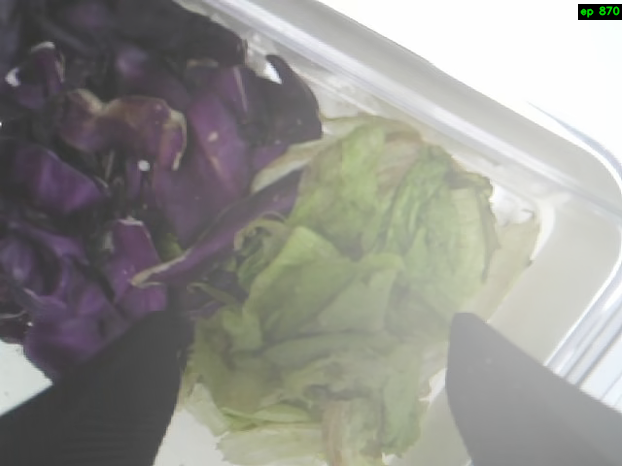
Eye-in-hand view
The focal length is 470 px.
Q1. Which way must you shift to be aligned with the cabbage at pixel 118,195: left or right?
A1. left

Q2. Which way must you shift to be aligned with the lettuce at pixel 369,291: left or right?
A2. right

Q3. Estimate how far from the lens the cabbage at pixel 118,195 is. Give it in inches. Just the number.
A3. 5.7

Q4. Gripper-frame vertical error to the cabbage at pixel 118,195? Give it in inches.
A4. up 1.1

